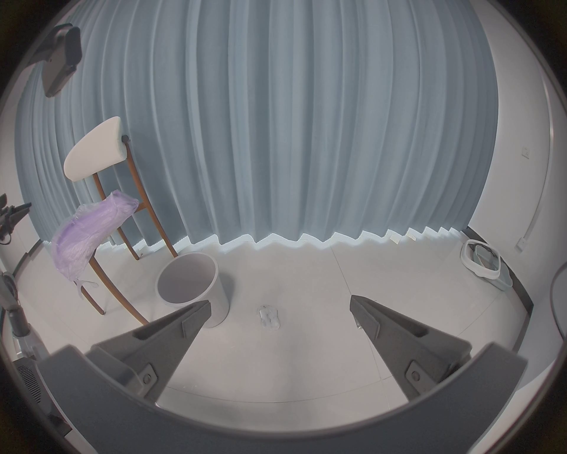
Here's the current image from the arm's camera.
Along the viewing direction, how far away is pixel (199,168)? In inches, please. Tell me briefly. The camera is separated from pixel (199,168) by 27.2 inches.
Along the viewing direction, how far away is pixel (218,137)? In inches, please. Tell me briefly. The camera is separated from pixel (218,137) by 23.3 inches.
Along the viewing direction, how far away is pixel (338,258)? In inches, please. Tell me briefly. The camera is separated from pixel (338,258) by 31.8 inches.
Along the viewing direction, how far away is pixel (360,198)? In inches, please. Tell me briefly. The camera is separated from pixel (360,198) by 30.2 inches.
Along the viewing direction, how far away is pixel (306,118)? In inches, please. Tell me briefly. The camera is separated from pixel (306,118) by 21.1 inches.
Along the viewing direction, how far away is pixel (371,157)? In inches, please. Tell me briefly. The camera is separated from pixel (371,157) by 25.1 inches.
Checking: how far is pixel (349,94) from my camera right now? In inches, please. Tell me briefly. Along the camera's viewing axis, pixel (349,94) is 18.4 inches out.
